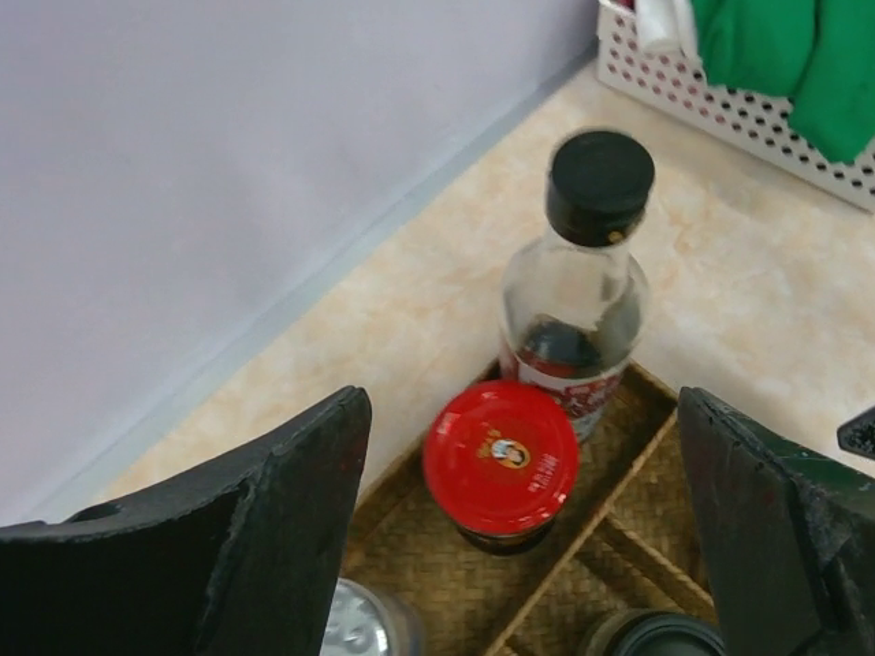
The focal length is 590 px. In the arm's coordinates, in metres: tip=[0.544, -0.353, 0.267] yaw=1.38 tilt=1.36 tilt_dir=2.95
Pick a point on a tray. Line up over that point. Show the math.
Tray: pixel (602, 584)
Where the gripper would land: (521, 497)
Error right in the picture: about 0.049 m
Error up in the picture: about -0.021 m
Picture right, in the arm's axes = (cos(yaw), sin(yaw)) = (cos(1.38), sin(1.38)) = (0.190, 0.982)
Picture up, in the arm's axes = (-sin(yaw), cos(yaw)) = (-0.982, 0.190)
Move = error right * picture right + error up * picture up = 0.049 * (0.190, 0.982) + (-0.021) * (-0.982, 0.190) = (0.030, 0.044) m
Goal = tip + move = (0.544, -0.353) + (0.030, 0.044) = (0.574, -0.309) m
Distance to move = sqrt(0.030^2 + 0.044^2) = 0.053 m
Lined up to begin with (within 0.02 m)? 0.053 >= 0.02, so no
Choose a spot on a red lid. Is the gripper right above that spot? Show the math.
Red lid: pixel (501, 450)
Where the gripper would land: (521, 497)
Error right in the picture: about -0.009 m
Error up in the picture: about 0.020 m
Picture right, in the arm's axes = (cos(yaw), sin(yaw)) = (cos(1.38), sin(1.38)) = (0.190, 0.982)
Picture up, in the arm's axes = (-sin(yaw), cos(yaw)) = (-0.982, 0.190)
Move = error right * picture right + error up * picture up = -0.009 * (0.190, 0.982) + 0.020 * (-0.982, 0.190) = (-0.021, -0.005) m
Goal = tip + move = (0.544, -0.353) + (-0.021, -0.005) = (0.523, -0.358) m
Distance to move = sqrt((-0.021)^2 + (-0.005)^2) = 0.022 m
Lined up (within 0.02 m)? 0.022 >= 0.02, so no
